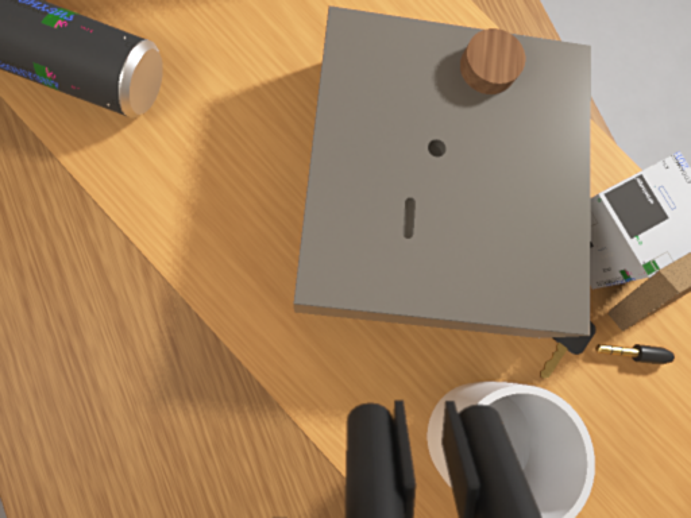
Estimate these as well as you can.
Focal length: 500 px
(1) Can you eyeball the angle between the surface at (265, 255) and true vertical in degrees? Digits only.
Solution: 90
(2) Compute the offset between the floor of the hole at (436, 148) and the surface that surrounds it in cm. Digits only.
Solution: 1
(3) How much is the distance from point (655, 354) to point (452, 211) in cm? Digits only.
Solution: 19
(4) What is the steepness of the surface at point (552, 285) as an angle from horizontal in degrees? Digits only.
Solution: 0
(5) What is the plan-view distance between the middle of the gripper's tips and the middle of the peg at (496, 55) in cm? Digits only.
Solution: 22
